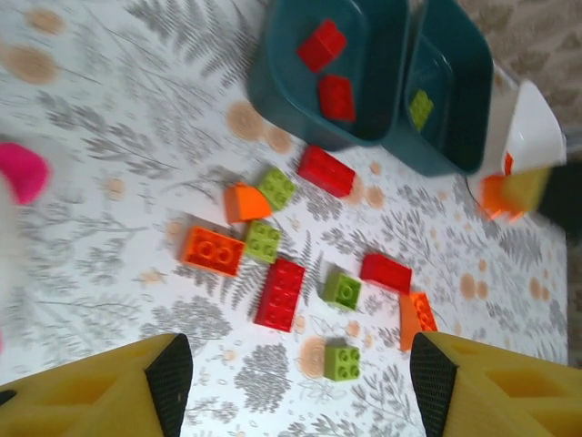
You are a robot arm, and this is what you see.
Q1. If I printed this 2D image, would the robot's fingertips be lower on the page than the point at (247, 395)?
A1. no

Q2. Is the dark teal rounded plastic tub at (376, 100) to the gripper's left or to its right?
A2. right

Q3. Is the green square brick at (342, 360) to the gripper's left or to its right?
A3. right

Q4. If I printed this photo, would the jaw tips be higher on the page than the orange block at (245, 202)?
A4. no

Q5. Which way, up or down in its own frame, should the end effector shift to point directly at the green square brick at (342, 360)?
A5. down

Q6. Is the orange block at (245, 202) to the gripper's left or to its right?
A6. left

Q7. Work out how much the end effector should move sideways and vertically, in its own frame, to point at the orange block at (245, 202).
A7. left 0.045 m / down 0.050 m

